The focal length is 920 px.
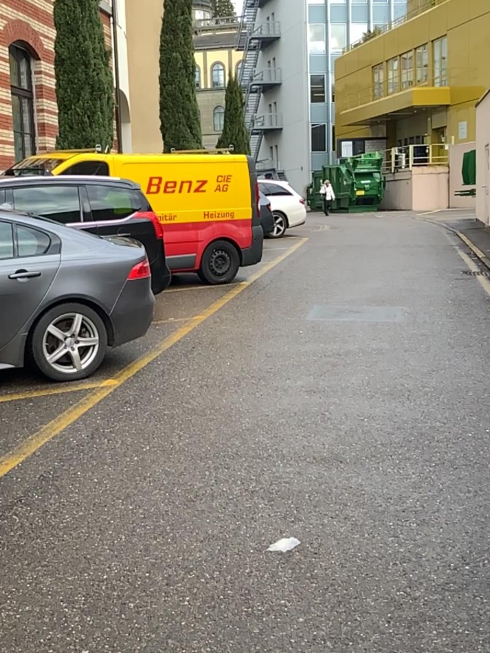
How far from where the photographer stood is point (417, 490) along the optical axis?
4577 millimetres

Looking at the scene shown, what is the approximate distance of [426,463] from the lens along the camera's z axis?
491 cm

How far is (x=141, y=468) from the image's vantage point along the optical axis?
483 centimetres

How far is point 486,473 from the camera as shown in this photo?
15.7ft

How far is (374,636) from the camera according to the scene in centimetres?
321

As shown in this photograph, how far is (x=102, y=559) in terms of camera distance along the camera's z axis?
3.80m

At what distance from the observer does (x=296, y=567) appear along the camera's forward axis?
376 cm
